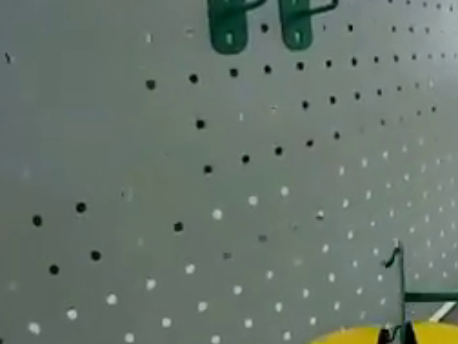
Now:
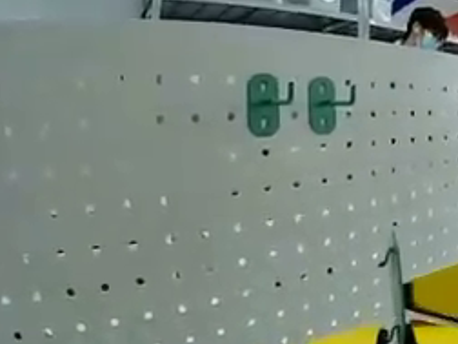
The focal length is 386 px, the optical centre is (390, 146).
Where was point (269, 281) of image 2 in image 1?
[252, 235]
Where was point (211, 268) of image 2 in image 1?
[180, 226]
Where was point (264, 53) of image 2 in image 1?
out of view
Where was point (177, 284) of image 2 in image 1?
[140, 253]
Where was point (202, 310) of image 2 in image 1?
[175, 281]
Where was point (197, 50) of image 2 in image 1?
out of view
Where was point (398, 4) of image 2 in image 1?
out of view
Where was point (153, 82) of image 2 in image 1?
out of view
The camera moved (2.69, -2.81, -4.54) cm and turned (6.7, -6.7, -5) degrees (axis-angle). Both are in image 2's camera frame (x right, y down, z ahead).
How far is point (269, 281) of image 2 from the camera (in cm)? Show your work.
Match in image 1: (252, 235)
Lens distortion: too large to triangulate
Depth ≈ 27.0 cm
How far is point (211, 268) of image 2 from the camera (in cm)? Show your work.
Match in image 1: (180, 226)
Lens distortion: too large to triangulate
Depth ≈ 23.9 cm
